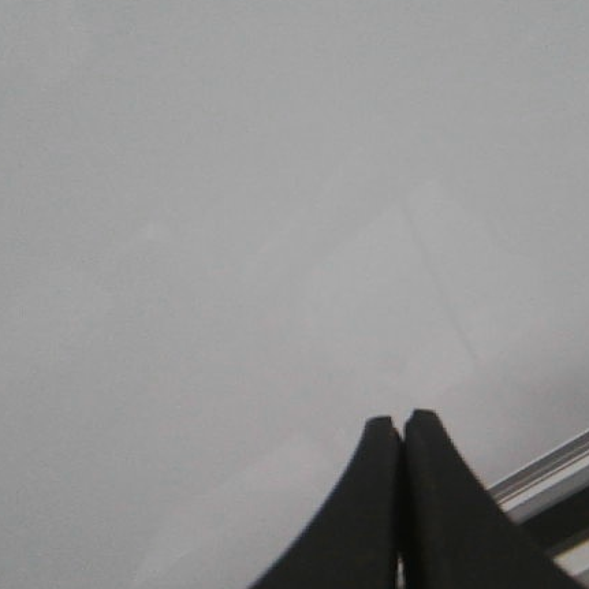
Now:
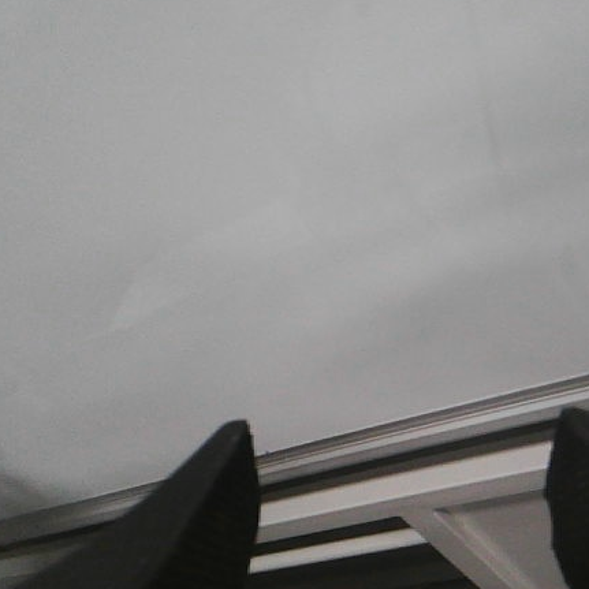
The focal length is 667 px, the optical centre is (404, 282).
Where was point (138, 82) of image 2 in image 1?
[58, 261]
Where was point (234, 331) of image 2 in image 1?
[171, 488]
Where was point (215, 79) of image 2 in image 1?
[114, 248]
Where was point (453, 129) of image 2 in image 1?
[306, 252]
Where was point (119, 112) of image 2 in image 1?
[47, 290]
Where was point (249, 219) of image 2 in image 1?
[162, 366]
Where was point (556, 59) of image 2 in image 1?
[365, 180]
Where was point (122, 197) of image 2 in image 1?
[57, 366]
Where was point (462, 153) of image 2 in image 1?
[320, 271]
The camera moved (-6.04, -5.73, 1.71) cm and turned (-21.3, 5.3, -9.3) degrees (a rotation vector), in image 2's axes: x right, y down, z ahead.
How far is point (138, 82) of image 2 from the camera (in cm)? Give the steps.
Match in image 1: (58, 261)
Lens distortion: small
With the camera's turn undone = (58, 261) rotated by (21.3, -5.3, 9.3) degrees = (-37, -85)
Parallax in x = -37 - 138 = -175 px
Pixels from centre = -37 - 404 = -441 px
Depth = (focal length * move right - pixels from centre * move ahead) / parallax = (667 * (-6.04) - (-441) * 1.71) / (-175) = (-4028.68 - (-754.11)) / (-175) = -3274.57 / (-175) = 18.7 cm
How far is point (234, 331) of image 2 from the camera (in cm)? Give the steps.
Match in image 1: (171, 488)
Lens distortion: small
With the camera's turn undone = (171, 488) rotated by (21.3, -5.3, 9.3) degrees = (97, 192)
Parallax in y = 192 - 331 = -139 px
Pixels from centre = 192 - 282 = -90 px
Depth = (focal length * move down - pixels from centre * move ahead) / parallax = (667 * (-5.73) - (-90) * 1.71) / (-139) = (-3821.91 - (-153.9)) / (-139) = -3668.01 / (-139) = 26.4 cm
